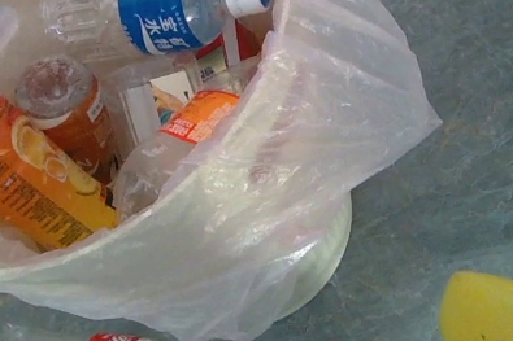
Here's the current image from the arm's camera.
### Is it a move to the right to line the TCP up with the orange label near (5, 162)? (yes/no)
no

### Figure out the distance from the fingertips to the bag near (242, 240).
Around 14.3 cm to the bag.

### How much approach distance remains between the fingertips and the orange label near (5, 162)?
18.9 cm along the approach axis.

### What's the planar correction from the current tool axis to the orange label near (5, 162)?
Move 11.0 cm left and 9.3 cm down.

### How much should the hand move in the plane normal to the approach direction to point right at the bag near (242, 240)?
Move the gripper 2.4 cm right and 8.5 cm down.

